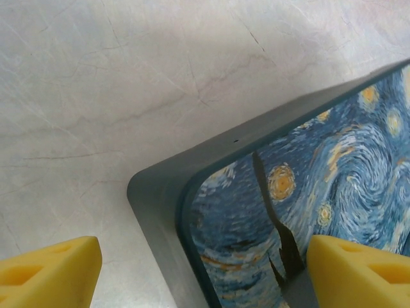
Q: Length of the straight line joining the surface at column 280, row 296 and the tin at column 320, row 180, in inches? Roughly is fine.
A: 2
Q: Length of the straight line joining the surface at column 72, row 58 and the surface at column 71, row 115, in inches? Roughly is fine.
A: 1
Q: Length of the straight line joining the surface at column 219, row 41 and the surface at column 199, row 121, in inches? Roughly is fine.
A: 2
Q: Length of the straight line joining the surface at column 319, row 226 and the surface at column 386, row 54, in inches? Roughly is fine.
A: 11
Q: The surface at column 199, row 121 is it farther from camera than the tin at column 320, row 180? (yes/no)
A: yes
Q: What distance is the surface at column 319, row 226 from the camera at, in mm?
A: 96
